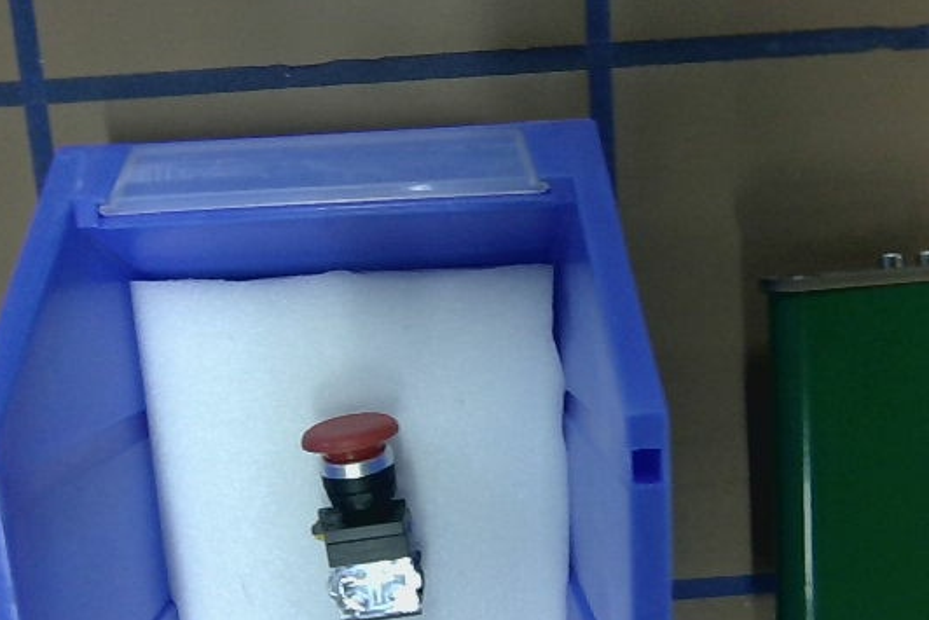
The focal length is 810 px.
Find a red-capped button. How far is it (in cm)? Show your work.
Position in the image: (346, 439)
Opposite edges: (302, 446), (397, 430)
Size in pixels = √((397 - 302)² + (446 - 430)²) = 96 px
Physical size ≈ 3.7 cm
Depth = focal length · physical size / size in pixels = 810 · 3.7 / 96 = 31.2 cm
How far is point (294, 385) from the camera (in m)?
0.33
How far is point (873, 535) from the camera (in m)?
0.32
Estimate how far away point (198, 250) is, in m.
0.31
